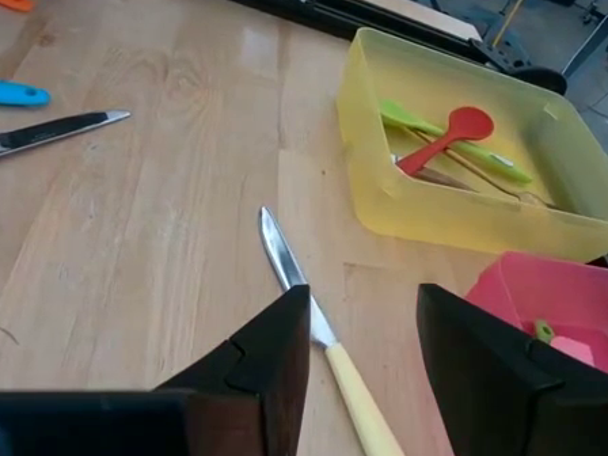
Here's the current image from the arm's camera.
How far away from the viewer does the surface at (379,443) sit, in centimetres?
That's 22.5 cm.
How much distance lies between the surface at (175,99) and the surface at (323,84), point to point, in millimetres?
They're about 151 mm apart.
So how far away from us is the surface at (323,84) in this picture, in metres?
0.424 m, roughly.
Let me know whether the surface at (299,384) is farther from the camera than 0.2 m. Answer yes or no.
no
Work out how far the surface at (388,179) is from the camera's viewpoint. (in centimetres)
Estimated at 28.9 cm.
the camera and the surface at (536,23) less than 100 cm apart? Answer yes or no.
no
